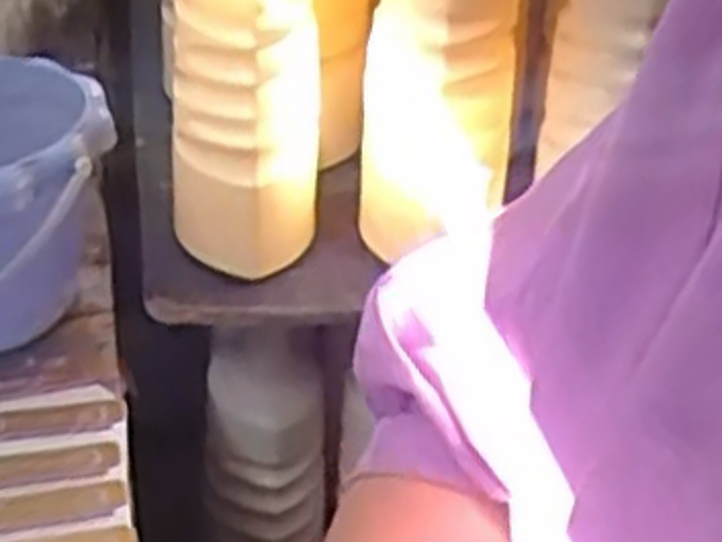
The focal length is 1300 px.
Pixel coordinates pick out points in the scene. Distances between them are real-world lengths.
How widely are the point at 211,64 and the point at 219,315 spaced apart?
5.04 inches

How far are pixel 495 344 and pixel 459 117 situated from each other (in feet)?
0.840

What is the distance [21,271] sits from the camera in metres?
0.627

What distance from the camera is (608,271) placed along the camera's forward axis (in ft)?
0.959

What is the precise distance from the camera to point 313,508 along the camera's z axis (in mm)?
786

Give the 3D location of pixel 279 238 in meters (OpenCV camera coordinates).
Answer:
(-0.043, -0.017, 0.684)

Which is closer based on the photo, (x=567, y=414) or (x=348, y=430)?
(x=567, y=414)

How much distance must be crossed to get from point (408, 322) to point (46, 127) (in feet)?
1.407

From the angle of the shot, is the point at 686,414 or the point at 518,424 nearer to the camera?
the point at 686,414

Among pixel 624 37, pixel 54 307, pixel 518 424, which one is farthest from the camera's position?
pixel 54 307

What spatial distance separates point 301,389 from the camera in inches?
30.41

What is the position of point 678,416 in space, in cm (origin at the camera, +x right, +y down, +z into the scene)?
(6.0, 2.8, 25.4)

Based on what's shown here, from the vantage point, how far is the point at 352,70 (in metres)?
0.768

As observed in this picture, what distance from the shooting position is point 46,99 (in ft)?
2.495

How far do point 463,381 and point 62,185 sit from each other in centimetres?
28.8

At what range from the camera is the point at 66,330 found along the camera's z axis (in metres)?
0.684

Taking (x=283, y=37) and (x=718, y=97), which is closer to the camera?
(x=718, y=97)

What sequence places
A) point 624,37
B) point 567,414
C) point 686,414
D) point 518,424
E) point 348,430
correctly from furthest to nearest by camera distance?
1. point 348,430
2. point 624,37
3. point 518,424
4. point 567,414
5. point 686,414

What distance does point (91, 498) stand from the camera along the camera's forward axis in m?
0.570

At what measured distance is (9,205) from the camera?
23.47 inches

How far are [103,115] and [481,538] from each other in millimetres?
382

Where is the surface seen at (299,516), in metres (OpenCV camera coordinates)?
(-0.037, 0.147, 0.786)

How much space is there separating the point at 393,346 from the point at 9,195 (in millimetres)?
264
